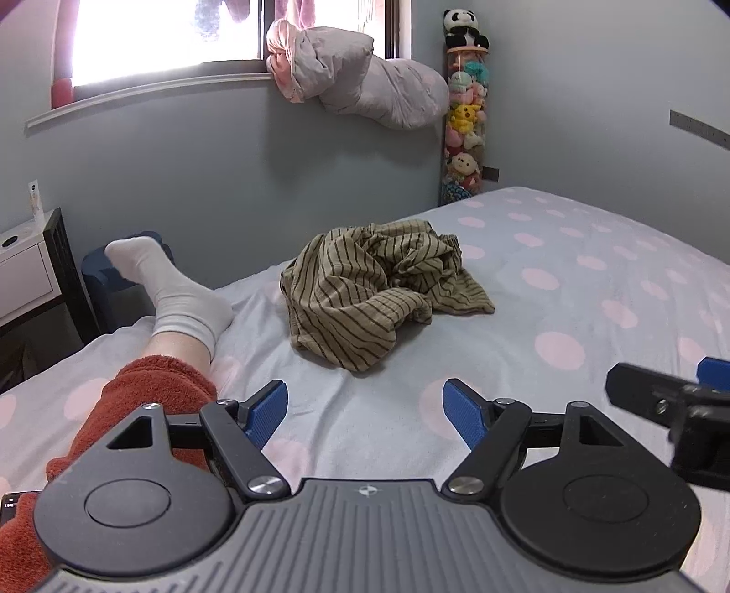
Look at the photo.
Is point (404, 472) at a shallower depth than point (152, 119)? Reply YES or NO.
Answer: YES
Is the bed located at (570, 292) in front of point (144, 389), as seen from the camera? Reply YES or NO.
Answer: NO
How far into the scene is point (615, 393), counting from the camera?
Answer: approximately 12.1 cm
